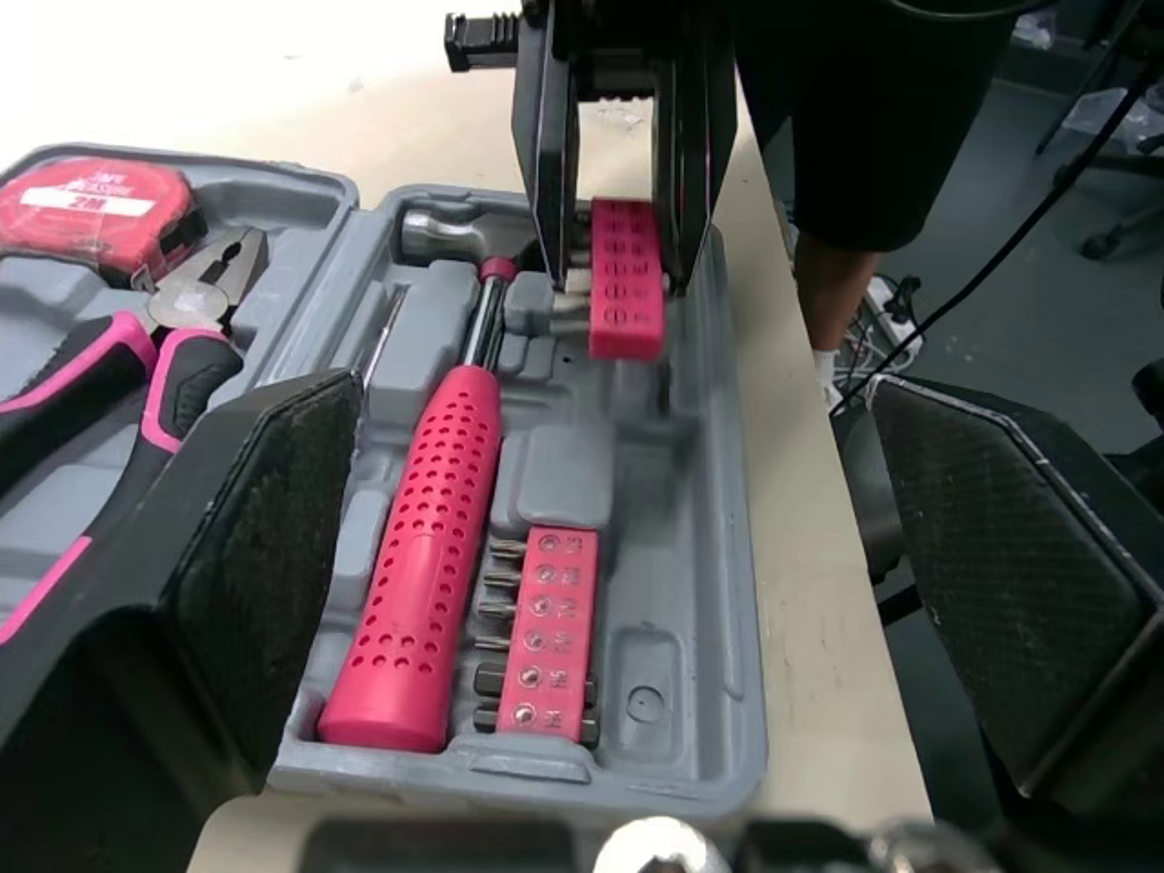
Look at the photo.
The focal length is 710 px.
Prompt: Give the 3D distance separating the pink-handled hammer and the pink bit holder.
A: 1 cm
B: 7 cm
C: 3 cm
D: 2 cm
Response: C

